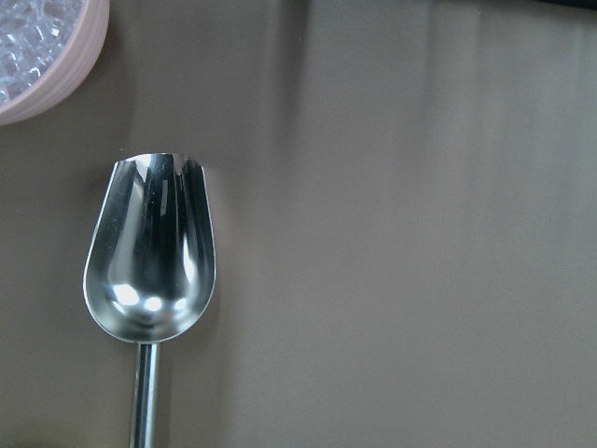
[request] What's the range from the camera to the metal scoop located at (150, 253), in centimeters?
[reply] 33.3
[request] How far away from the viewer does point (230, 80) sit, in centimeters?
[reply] 35.7
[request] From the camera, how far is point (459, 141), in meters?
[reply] 0.362
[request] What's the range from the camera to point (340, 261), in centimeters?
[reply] 36.4
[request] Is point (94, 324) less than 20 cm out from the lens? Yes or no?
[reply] No.
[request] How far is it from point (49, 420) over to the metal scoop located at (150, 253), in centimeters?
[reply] 17.5
